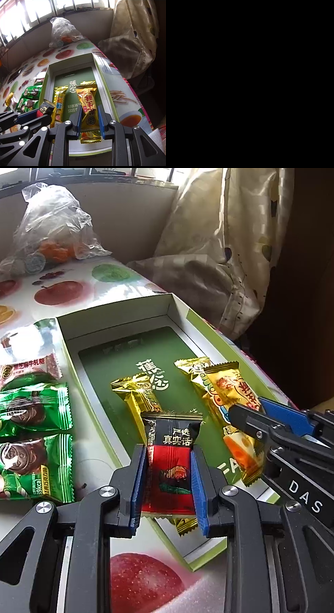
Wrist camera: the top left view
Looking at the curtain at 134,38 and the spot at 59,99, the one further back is the curtain at 134,38.
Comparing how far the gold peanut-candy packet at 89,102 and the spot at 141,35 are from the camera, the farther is the spot at 141,35.
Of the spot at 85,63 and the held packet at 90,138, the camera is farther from the spot at 85,63.
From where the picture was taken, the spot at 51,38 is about 41.5 cm away.
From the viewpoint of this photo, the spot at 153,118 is 43.4 cm away.
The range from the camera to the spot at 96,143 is 10.6 cm.
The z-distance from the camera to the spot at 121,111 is 13.2 cm.
